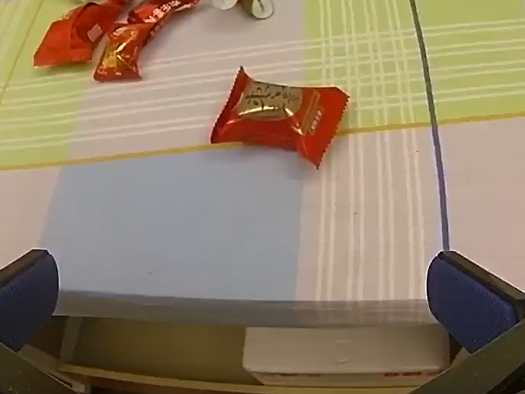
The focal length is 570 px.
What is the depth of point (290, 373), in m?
0.688
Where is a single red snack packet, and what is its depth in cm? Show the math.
Location: (277, 113)
Edge pixels: (224, 104), (338, 129)
Span in the image = √((338 − 224)² + (129 − 104)²) = 117 px
Real span ≈ 6.3 cm
Distance = focal length × real span / span in the image = 570 × 6.3 / 117 = 30.7 cm
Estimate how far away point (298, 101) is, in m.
0.295
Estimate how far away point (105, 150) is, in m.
0.340
